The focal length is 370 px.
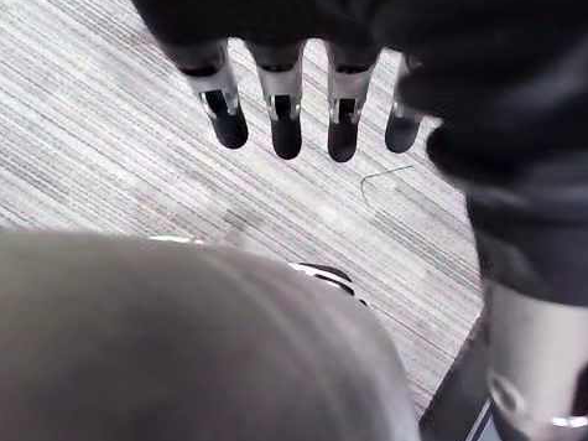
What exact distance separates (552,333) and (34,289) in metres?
0.11

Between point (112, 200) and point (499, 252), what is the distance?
2.076 ft

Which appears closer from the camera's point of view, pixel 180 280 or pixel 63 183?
pixel 180 280

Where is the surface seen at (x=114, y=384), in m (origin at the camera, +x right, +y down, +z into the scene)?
(-0.035, 0.032, 0.076)

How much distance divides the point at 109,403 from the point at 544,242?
84mm

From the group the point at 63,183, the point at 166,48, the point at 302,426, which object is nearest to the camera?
the point at 302,426

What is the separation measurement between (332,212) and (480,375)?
0.35 m

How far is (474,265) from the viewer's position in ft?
2.14

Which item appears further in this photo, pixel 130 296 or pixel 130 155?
pixel 130 155

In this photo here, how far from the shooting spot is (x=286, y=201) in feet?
2.09

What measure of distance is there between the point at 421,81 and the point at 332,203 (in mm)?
582

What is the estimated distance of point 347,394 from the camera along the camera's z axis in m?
0.10

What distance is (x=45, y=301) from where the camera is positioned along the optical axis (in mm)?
84

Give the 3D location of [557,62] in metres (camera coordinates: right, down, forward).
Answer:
(0.035, -0.021, 0.048)

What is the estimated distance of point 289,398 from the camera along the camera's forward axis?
8.6 centimetres

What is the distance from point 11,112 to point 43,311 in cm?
66.7

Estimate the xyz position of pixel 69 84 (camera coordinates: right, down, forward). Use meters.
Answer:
(-0.340, -0.206, 0.623)

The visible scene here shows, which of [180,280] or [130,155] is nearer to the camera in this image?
[180,280]

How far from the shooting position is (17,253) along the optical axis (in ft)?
0.31

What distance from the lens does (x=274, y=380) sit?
0.284 feet

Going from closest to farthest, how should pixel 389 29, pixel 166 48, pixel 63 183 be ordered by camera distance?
pixel 389 29
pixel 166 48
pixel 63 183

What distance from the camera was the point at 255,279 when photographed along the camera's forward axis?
11.3 cm

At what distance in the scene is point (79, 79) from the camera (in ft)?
2.05
